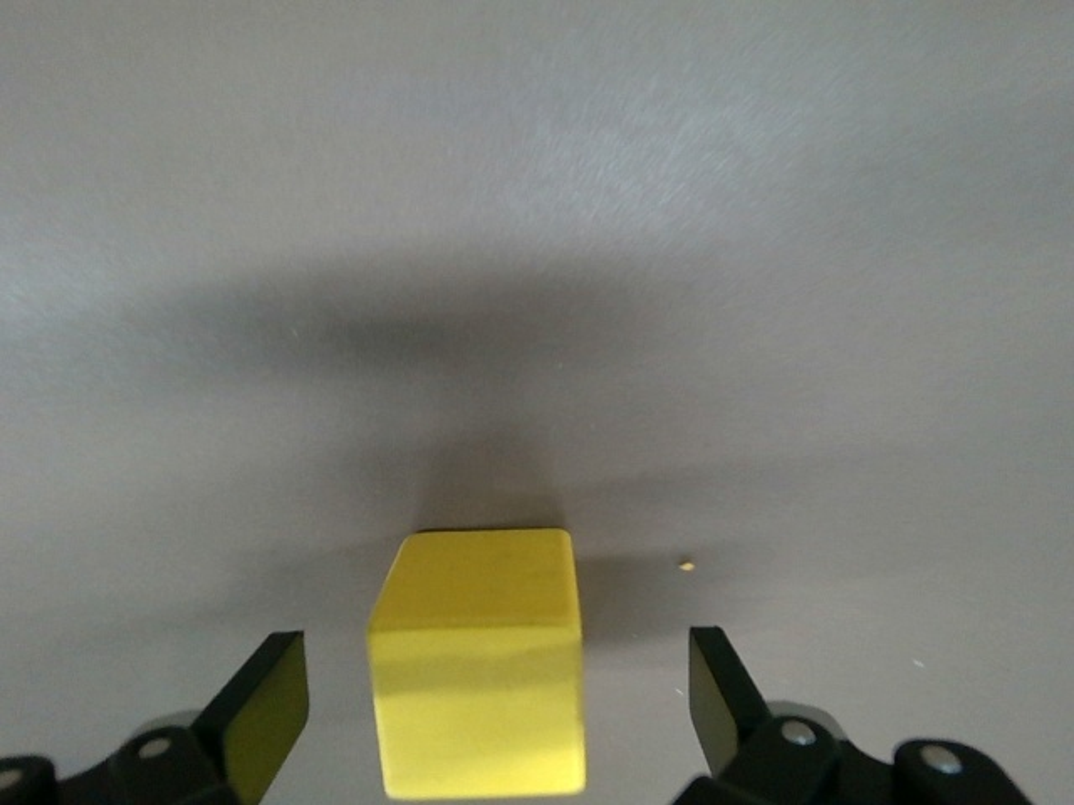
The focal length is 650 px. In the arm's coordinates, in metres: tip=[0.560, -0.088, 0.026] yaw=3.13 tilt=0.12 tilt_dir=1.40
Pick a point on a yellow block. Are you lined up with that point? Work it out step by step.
Yellow block: pixel (482, 681)
Where the gripper would land: (498, 641)
Gap right in the picture ≈ -0.002 m
Gap up in the picture ≈ -0.001 m
Picture right, in the arm's axes = (cos(yaw), sin(yaw)) = (cos(3.13), sin(3.13)) = (-1.000, 0.012)
Picture up, in the arm's axes = (-sin(yaw), cos(yaw)) = (-0.012, -1.000)
Move = gap right × picture right + gap up × picture up = -0.002 × (-1.000, 0.012) + (-0.001) × (-0.012, -1.000) = (0.002, 0.001) m
Target = tip + move = (0.560, -0.088) + (0.002, 0.001) = (0.562, -0.087) m
Distance to move = √(0.002² + 0.001²) = 0.002 m
Lined up (within 0.02 m)? 0.002 < 0.02, so yes
